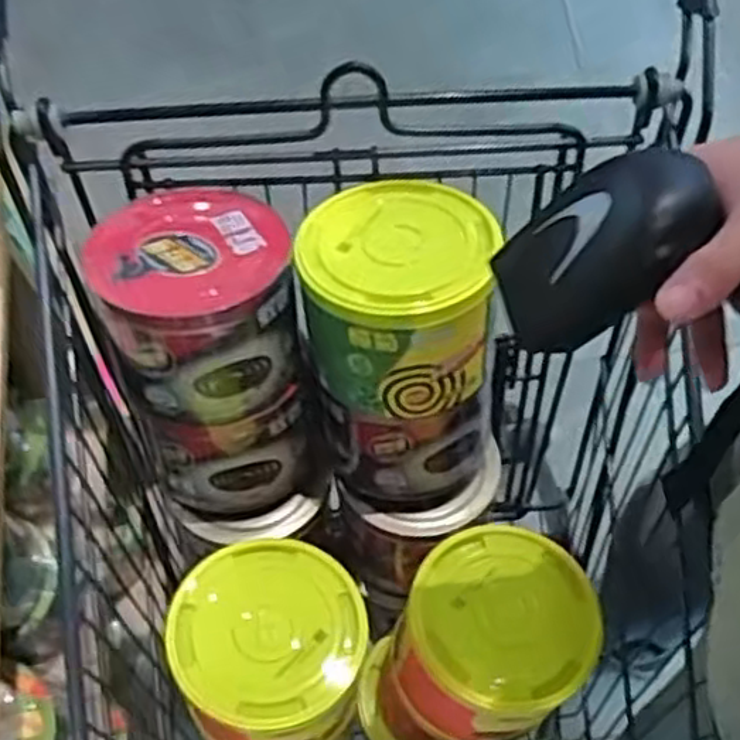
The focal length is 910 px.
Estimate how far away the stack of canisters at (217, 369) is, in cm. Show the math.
Opposite edges: (172, 189), (236, 542)
Physical span ≈ 26.8 cm
Apparent span = √((236 - 172)² + (542 - 189)²) = 359 px
Distance = focal length · physical span / apparent span = 910 · 26.8 / 359 = 67.9 cm
